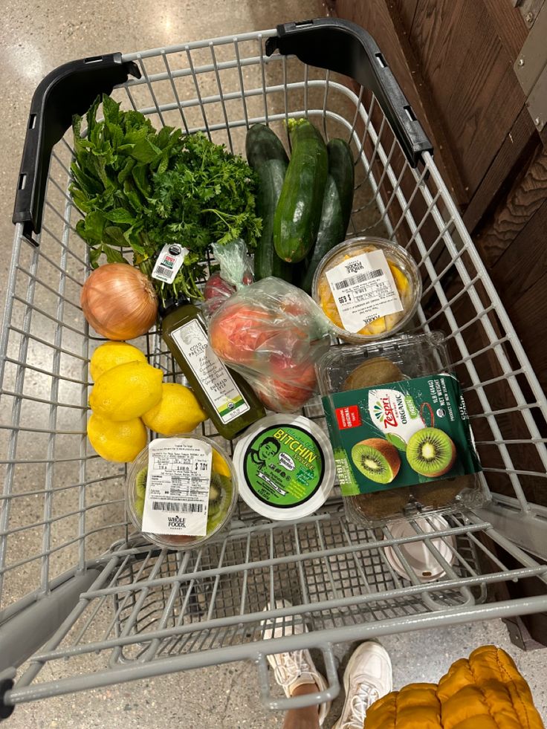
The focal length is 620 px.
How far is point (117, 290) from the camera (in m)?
0.73
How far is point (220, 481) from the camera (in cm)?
71.3
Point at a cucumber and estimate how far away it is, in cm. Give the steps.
Location: (267, 197)
Endpoints: (261, 124), (270, 274)
Apparent size = sqrt((270 - 261)^2 + (274 - 124)^2) = 150 px
Actual size: about 19.0 cm
Distance from the camera = focal length * actual size / apparent size = 620 * 19.0 / 150 = 78.5 cm
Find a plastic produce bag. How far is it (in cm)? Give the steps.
Location: (273, 340)
Endpoints: (244, 287), (302, 404)
Apparent size = sqrt((302 - 244)^2 + (404 - 287)^2) = 131 px
Actual size: about 15.0 cm
Distance from the camera = focal length * actual size / apparent size = 620 * 15.0 / 131 = 71.0 cm
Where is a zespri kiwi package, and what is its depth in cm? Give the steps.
Location: (398, 428)
Endpoints: (371, 343), (423, 511)
Apparent size = sqrt((423 - 371)^2 + (511 - 343)^2) = 176 px
Actual size: about 17.8 cm
Distance from the camera = focal length * actual size / apparent size = 620 * 17.8 / 176 = 62.7 cm
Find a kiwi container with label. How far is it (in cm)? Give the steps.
Location: (383, 372)
Endpoints: (374, 342), (421, 513)
Apparent size = sqrt((421 - 374)^2 + (513 - 342)^2) = 177 px
Actual size: about 19.0 cm
Distance from the camera = focal length * actual size / apparent size = 620 * 19.0 / 177 = 66.6 cm
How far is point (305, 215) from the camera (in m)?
0.71
